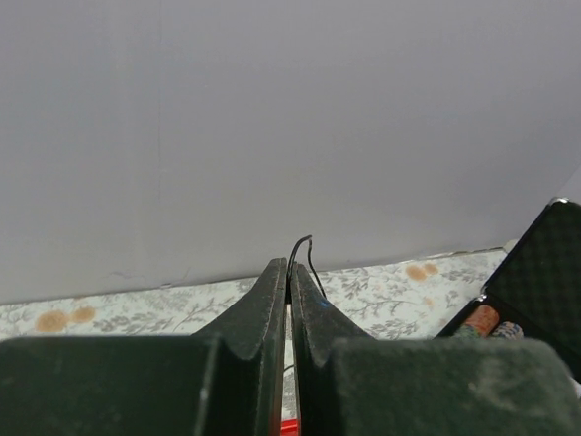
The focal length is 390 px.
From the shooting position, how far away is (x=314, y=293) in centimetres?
10.7

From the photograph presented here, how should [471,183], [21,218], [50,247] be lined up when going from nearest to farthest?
[21,218] < [50,247] < [471,183]

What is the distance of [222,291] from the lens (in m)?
0.63

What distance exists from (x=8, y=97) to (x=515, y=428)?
0.46 meters

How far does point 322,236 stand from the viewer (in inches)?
25.47

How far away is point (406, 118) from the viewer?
0.53 meters

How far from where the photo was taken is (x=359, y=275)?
71.2cm

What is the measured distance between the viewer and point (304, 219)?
0.60m

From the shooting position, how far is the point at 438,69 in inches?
19.42

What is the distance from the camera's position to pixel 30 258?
500 millimetres

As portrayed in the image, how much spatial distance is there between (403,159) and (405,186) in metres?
0.06

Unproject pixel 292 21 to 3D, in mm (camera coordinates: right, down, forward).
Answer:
(2, -201, 397)

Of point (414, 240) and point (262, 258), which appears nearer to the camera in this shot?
point (262, 258)

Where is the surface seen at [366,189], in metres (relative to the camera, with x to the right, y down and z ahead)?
(0.118, -0.044, 0.601)

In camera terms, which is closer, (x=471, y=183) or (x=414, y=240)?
(x=471, y=183)

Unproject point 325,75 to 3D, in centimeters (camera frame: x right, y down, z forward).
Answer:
(4.0, -16.4, 45.0)

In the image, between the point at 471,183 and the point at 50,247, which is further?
the point at 471,183

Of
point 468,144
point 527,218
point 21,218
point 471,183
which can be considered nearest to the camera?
point 21,218

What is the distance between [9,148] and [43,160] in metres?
0.03

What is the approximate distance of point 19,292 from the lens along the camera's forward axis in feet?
1.76

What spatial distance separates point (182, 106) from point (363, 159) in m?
0.26

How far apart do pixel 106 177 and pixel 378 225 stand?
1.419 feet

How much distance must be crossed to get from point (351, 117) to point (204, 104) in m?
0.19
